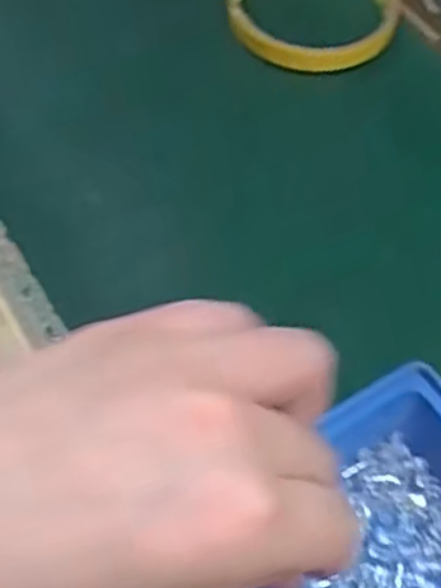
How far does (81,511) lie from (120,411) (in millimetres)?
23

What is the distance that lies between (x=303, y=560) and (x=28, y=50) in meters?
0.324

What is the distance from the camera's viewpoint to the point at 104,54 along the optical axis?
42.8 centimetres

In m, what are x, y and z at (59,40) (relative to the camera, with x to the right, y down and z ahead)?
(-0.081, -0.125, 0.434)

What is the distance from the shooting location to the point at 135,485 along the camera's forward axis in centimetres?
17.3

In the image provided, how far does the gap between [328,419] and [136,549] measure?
4.07 inches

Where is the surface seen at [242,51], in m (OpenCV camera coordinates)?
(0.010, -0.118, 0.431)

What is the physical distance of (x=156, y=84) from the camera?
425 millimetres

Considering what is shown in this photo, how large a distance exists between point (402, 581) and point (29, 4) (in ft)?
1.110

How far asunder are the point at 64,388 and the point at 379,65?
0.295 m

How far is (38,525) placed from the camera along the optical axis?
17.0 centimetres

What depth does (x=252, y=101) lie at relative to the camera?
16.71 inches

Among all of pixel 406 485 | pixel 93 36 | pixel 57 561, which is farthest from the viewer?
pixel 93 36

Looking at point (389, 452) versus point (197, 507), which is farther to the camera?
point (389, 452)

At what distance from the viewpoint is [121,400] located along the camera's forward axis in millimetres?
184

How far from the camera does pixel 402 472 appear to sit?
0.958ft

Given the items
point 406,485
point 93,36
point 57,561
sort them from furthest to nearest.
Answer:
point 93,36
point 406,485
point 57,561

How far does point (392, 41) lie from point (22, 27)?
0.606ft

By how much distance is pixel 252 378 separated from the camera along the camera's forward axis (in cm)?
20.0

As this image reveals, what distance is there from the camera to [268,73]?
0.426 meters

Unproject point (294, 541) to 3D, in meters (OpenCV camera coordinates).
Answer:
(0.017, 0.056, 0.184)

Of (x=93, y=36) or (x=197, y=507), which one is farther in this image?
(x=93, y=36)
